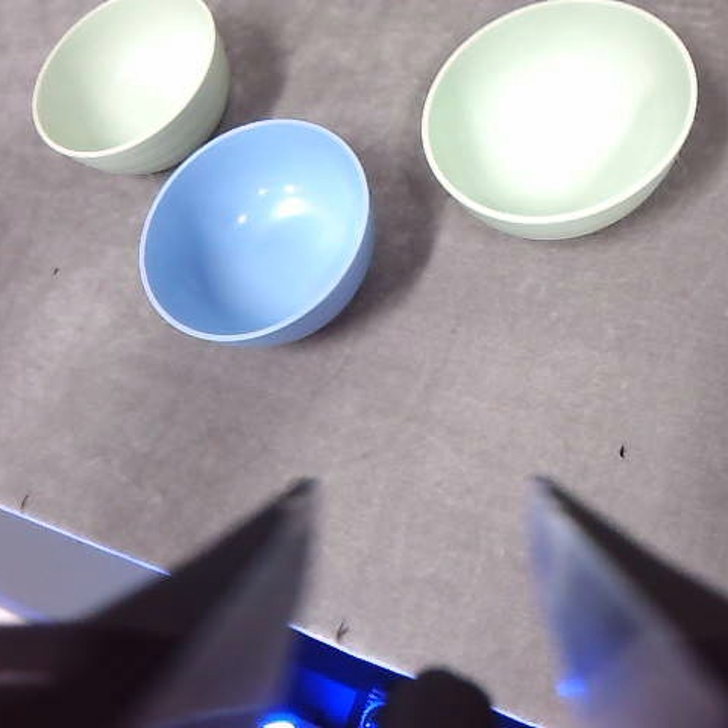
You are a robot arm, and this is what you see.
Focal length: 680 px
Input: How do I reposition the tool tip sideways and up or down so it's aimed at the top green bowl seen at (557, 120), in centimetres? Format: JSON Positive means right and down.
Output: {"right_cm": 7.7, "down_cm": -5.9}
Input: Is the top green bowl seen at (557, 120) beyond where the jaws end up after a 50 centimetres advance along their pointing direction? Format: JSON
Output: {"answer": false}
